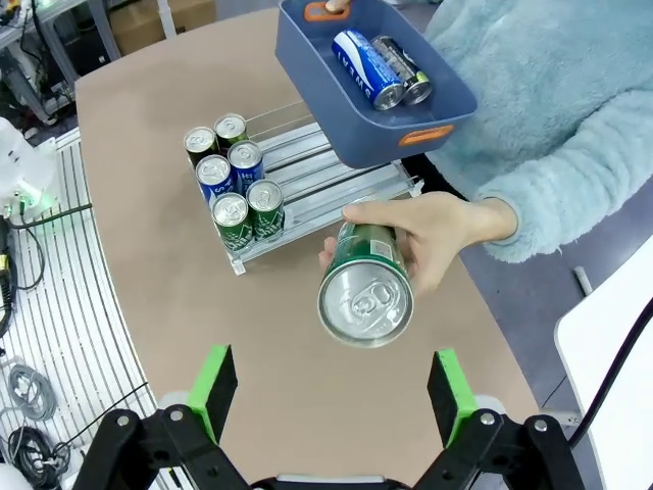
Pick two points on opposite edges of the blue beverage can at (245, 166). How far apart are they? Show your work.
Actual span ≈ 4.1 cm
Edge pixels: (235, 170), (261, 161)
Span in pixels = √((261 − 235)² + (170 − 161)²) = 28 px
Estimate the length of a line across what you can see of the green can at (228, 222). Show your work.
Actual span ≈ 4.7 cm
Edge pixels: (216, 226), (249, 218)
Span in pixels = √((249 − 216)² + (226 − 218)²) = 34 px
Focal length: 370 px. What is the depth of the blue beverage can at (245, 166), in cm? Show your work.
Distance from the camera = focal length × actual span / span in pixels = 370 × 4.1 / 28 = 54.2 cm
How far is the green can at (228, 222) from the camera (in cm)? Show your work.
Distance from the camera = focal length × actual span / span in pixels = 370 × 4.7 / 34 = 51.1 cm
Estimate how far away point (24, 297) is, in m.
0.674
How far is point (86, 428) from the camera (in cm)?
60.3
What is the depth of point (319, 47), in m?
0.517
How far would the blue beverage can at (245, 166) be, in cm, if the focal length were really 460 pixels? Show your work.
Distance from the camera = focal length × actual span / span in pixels = 460 × 4.1 / 28 = 67.4 cm
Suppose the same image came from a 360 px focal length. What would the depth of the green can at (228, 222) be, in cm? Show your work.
Distance from the camera = focal length × actual span / span in pixels = 360 × 4.7 / 34 = 49.8 cm
